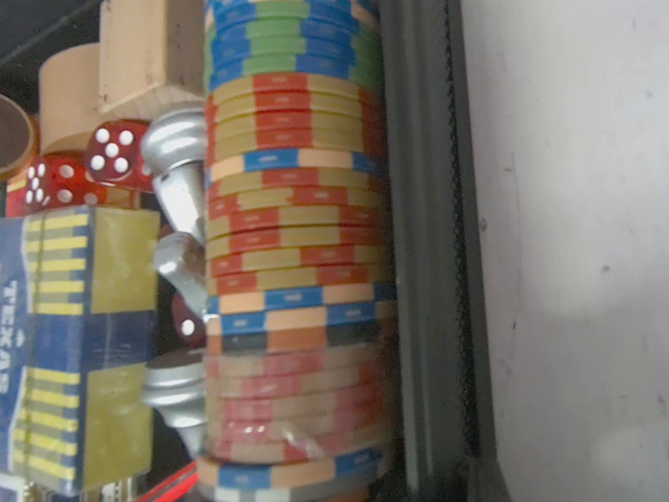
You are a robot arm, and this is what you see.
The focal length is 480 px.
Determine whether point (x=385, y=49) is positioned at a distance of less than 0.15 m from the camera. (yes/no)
yes
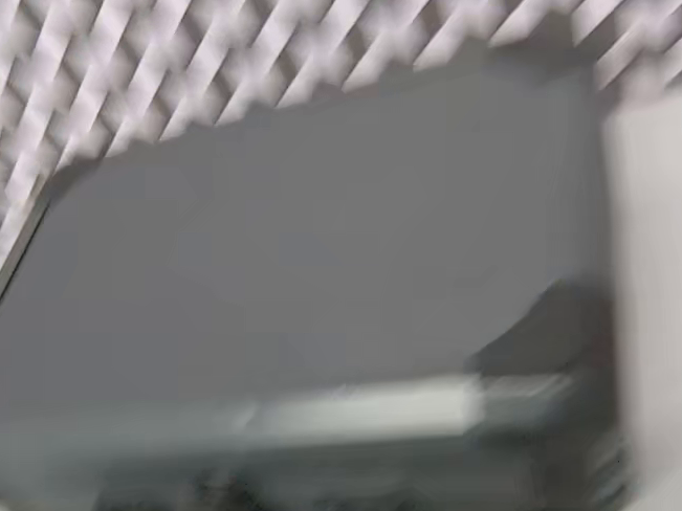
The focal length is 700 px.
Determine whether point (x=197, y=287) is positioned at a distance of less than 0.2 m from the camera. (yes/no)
no
